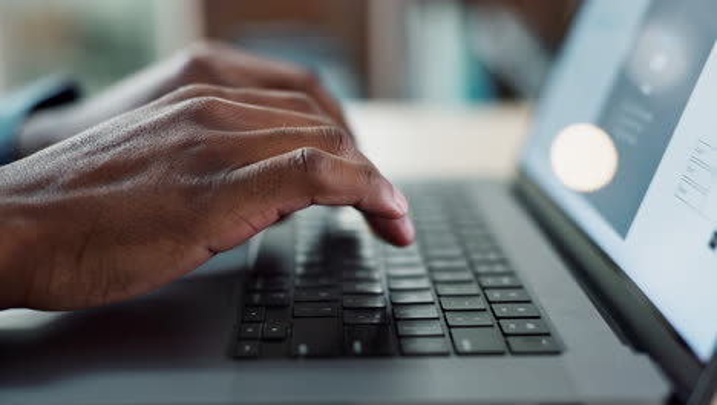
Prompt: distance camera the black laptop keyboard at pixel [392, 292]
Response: roughly 0.394 m

